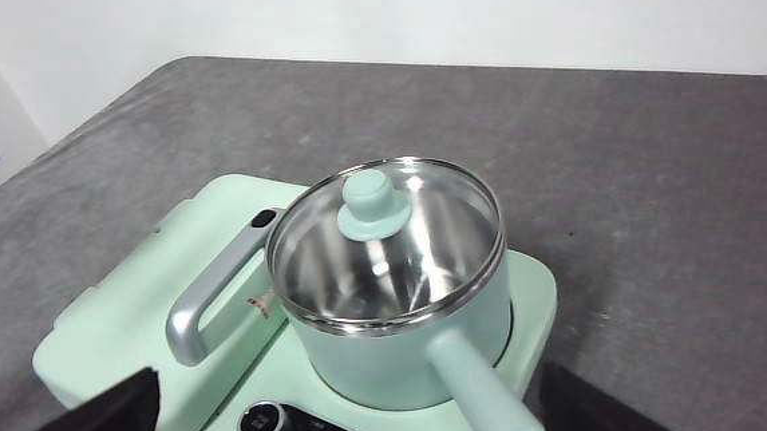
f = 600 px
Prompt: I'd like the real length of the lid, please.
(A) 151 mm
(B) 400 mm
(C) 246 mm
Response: (A) 151 mm

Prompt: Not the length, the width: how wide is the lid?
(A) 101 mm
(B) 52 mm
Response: (A) 101 mm

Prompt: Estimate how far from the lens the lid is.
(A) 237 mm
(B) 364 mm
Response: (B) 364 mm

